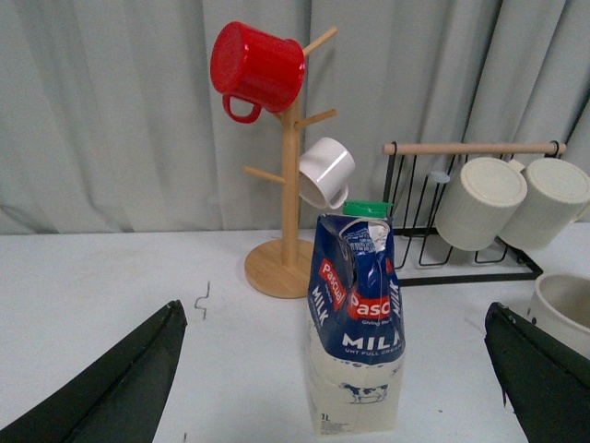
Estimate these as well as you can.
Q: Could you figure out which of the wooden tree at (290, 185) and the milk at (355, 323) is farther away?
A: Probably the wooden tree.
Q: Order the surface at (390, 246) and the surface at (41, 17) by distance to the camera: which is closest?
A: the surface at (390, 246)
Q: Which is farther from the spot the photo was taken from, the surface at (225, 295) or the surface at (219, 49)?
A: I'd go with the surface at (225, 295).
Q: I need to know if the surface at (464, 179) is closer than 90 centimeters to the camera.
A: yes
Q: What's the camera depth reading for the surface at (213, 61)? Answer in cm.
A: Depth: 35.6 centimeters.
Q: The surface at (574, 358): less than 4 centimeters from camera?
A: no
